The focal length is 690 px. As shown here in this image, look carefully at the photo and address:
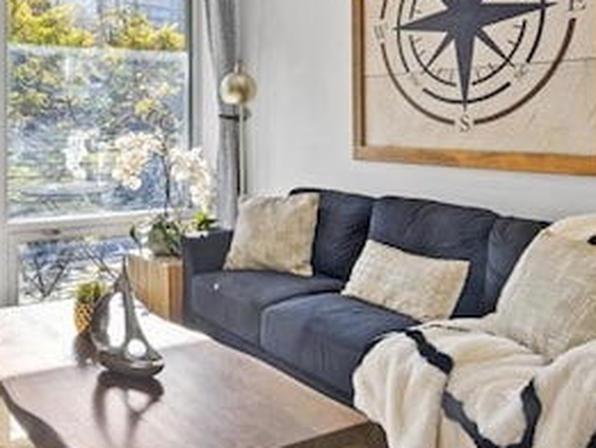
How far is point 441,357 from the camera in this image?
7.46ft

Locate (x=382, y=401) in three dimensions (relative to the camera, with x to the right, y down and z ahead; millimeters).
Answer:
(241, 539, 2362)

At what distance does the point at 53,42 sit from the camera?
12.7ft

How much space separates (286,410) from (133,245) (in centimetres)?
277

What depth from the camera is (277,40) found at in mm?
4192

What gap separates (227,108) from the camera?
4323 mm

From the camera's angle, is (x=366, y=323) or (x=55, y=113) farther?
(x=55, y=113)

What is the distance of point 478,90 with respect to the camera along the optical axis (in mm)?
3138

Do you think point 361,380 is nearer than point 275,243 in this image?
Yes

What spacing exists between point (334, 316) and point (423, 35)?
141 centimetres

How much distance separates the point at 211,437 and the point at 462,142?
6.56 ft

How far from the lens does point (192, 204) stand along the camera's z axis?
4651mm

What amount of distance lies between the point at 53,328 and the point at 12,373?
40cm

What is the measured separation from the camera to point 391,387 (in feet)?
7.60

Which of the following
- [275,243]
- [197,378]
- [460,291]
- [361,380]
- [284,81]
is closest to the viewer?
[197,378]

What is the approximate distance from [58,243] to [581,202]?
2794 millimetres

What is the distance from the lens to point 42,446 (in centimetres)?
163

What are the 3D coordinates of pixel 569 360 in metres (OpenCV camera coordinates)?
(0.66, 0.33, 1.99)

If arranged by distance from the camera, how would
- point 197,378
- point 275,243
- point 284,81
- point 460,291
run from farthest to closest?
point 284,81 > point 275,243 > point 460,291 > point 197,378

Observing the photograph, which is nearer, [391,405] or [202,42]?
[391,405]

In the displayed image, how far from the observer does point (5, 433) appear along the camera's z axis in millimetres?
2425

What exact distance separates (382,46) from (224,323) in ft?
5.12

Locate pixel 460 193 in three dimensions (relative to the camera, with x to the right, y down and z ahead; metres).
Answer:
(0.70, -0.16, 3.32)
